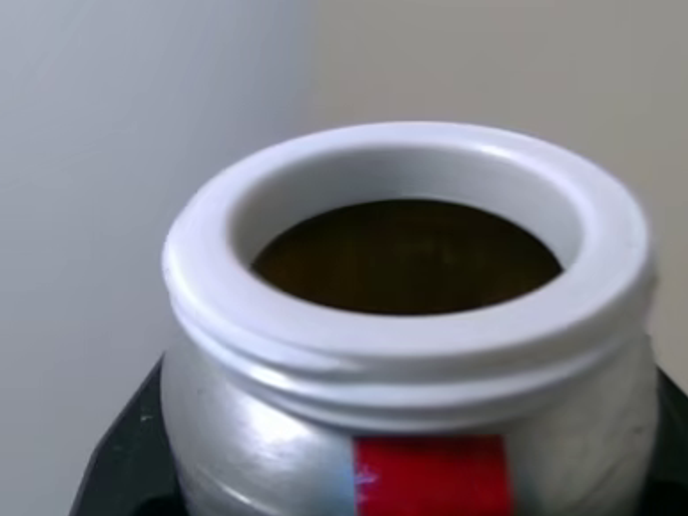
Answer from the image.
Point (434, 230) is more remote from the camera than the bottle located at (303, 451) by 1.3 in.
